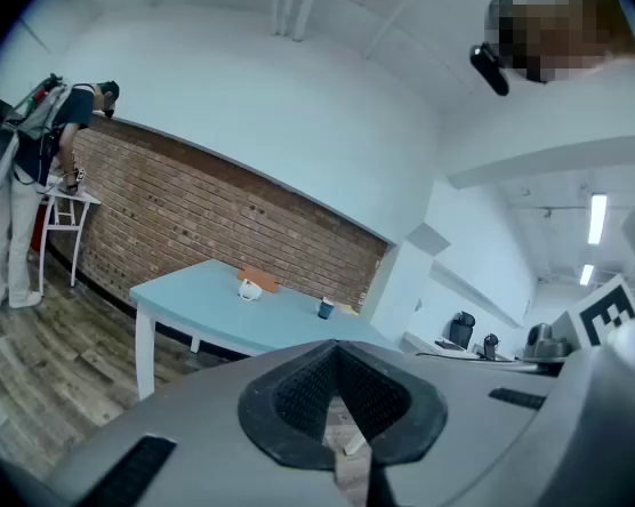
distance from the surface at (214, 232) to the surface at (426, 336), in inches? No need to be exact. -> 91 inches
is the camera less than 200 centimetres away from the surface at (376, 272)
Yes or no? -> yes
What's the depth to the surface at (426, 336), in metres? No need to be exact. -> 1.62 metres
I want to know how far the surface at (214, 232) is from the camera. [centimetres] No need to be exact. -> 113 centimetres
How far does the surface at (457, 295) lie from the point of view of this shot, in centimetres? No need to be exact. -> 170 centimetres
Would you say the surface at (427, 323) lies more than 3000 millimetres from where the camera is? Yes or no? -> no
